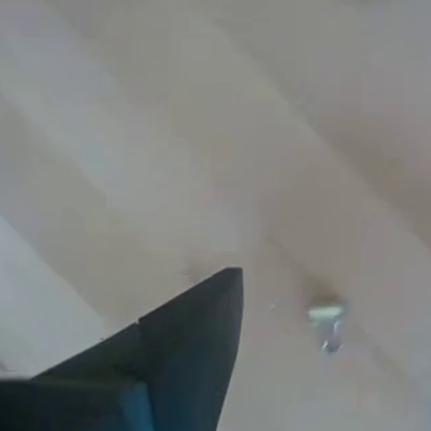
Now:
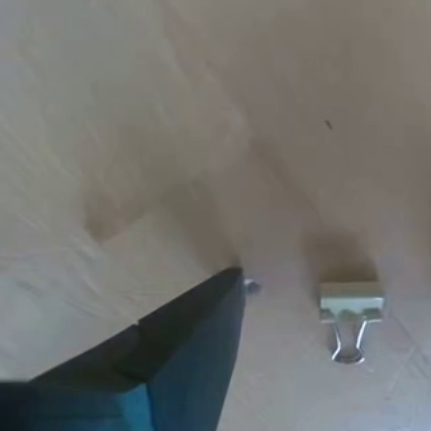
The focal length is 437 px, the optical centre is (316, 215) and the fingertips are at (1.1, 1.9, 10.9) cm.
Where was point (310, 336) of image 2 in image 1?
[308, 335]
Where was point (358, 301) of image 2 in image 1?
[328, 310]
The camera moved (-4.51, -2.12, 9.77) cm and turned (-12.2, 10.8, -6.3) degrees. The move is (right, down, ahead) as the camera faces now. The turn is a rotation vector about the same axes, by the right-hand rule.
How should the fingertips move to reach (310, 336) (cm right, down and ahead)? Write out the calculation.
Match in image 1: (308, 335)
Lens distortion: small
Corrected for the turn = (308, 335) rotated by (12.2, -10.8, 6.3) degrees = (218, 235)
Disparity in y = 235 - 336 = -101 px
Pixels from centre = 235 - 215 = 20 px
Depth = (focal length * move down - pixels from centre * move ahead) / disparity = (437 * (-2.12) - 20 * 9.77) / (-101) = (-926.44 - 195.4) / (-101) = -1121.84 / (-101) = 11.1 cm
Right of the camera = (x - centre x) * depth / focal length = (310 - 316) * 11.1 / 437 = -0.2 cm
Down from the camera = (y - centre y) * depth / focal length = (336 - 215) * 11.1 / 437 = 3.1 cm
Offset = (right, down, depth) - fingertips = (-0.2, 3.1, 11.1) - (1.1, 1.9, 10.9) = (-1.3, 1.2, 0.2) cm
Would closing now pinch that exact spot? maybe
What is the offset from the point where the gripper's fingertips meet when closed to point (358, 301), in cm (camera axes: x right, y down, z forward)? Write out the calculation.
Match in image 1: (328, 310)
Lens distortion: small
Corrected for the turn = (328, 310) rotated by (12.2, -10.8, 6.3) degrees = (240, 212)
Disparity in x = 240 - 358 = -118 px
Pixels from centre = 240 - 316 = -76 px
Depth = (focal length * move right - pixels from centre * move ahead) / disparity = (437 * (-4.51) - (-76) * 9.77) / (-118) = (-1970.87 - (-742.52)) / (-118) = -1228.35 / (-118) = 10.4 cm
Right of the camera = (x - centre x) * depth / focal length = (358 - 316) * 10.4 / 437 = 1.0 cm
Down from the camera = (y - centre y) * depth / focal length = (301 - 215) * 10.4 / 437 = 2.0 cm
Offset = (right, down, depth) - fingertips = (1.0, 2.0, 10.4) - (1.1, 1.9, 10.9) = (-0.1, 0.1, -0.5) cm
Would closing now pinch that exact spot? yes
